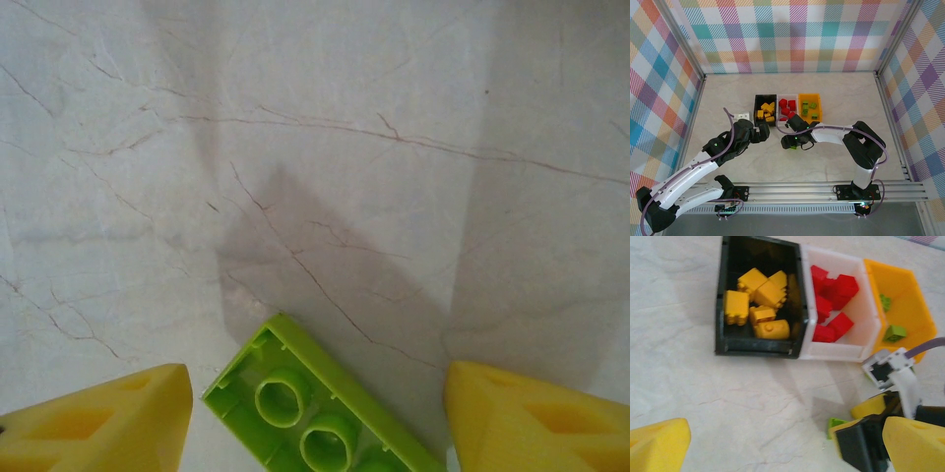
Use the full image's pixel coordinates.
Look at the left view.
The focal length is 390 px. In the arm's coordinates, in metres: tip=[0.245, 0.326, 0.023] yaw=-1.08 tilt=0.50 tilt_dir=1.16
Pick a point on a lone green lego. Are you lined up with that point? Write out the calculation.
Lone green lego: at (295, 418)
Where the gripper would land: (318, 380)
Error right in the image ≈ -0.005 m
Error up in the image ≈ -0.010 m
Image right, in the arm's axes = (cos(yaw), sin(yaw)) = (cos(-1.08), sin(-1.08)) = (0.471, -0.882)
Image up, in the arm's axes = (-sin(yaw), cos(yaw)) = (0.882, 0.471)
Move = error right × image right + error up × image up = -0.005 × (0.471, -0.882) + (-0.010) × (0.882, 0.471) = (-0.011, 0.000) m
Target = tip + move = (0.245, 0.326) + (-0.011, 0.000) = (0.234, 0.326) m
Distance to move = √((-0.011)² + 0.000²) = 0.011 m
Lined up (within 0.02 m)? 0.011 < 0.02, so yes
